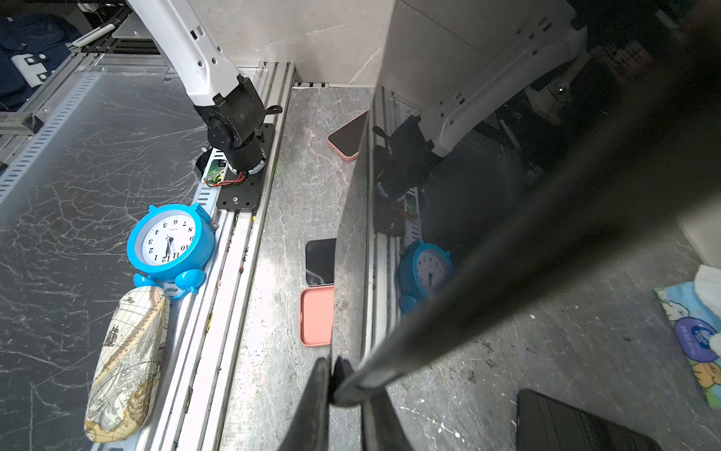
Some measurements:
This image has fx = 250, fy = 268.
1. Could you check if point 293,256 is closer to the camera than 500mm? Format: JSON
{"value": true}
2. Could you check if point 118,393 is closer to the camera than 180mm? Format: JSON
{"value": false}
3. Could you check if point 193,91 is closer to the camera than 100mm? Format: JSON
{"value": false}
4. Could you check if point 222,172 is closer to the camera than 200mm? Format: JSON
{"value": false}
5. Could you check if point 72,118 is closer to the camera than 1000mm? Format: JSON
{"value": true}
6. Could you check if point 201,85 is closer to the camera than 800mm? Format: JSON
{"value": true}
